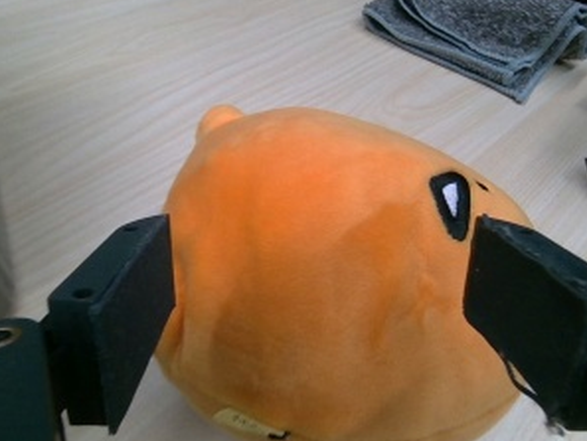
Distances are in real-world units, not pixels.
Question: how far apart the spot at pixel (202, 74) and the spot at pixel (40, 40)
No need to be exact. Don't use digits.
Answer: Thirteen centimetres

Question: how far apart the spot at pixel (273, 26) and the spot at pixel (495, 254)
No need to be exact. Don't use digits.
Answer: Thirty-three centimetres

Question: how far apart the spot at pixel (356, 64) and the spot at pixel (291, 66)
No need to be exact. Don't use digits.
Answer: Five centimetres

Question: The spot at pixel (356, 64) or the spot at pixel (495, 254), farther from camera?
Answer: The spot at pixel (356, 64)

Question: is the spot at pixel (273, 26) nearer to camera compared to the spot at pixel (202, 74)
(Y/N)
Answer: N

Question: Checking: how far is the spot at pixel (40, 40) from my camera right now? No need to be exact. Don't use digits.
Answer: Thirty-two centimetres

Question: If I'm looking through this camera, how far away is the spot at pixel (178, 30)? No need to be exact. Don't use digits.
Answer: Thirty-five centimetres

